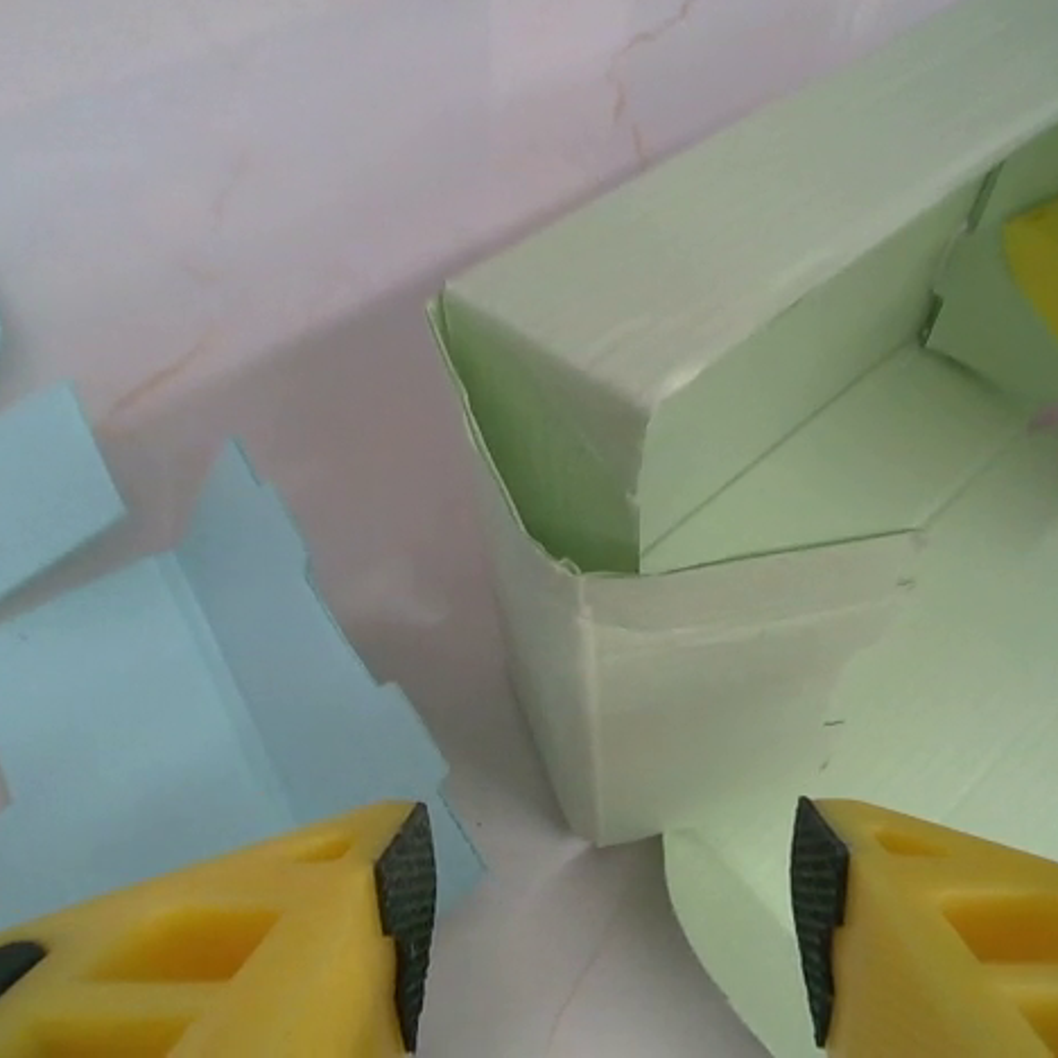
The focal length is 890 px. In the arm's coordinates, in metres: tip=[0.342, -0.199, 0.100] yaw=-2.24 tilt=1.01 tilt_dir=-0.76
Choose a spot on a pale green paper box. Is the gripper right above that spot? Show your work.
Pale green paper box: at (735, 652)
Where the gripper would land: (553, 936)
Gap right in the image ≈ 0.016 m
Gap up in the image ≈ 0.024 m
Image right, in the arm's axes = (cos(yaw), sin(yaw)) = (cos(-2.24), sin(-2.24)) = (-0.620, -0.784)
Image up, in the arm's axes = (-sin(yaw), cos(yaw)) = (0.784, -0.620)
Move = gap right * image right + gap up * image up = 0.016 * (-0.620, -0.784) + 0.024 * (0.784, -0.620) = (0.009, -0.027) m
New position = tip + move = (0.342, -0.199) + (0.009, -0.027) = (0.351, -0.226) m
Length of the move = sqrt(0.009^2 + (-0.027)^2) = 0.028 m
Lined up (within 0.02 m)? 0.028 >= 0.02, so no
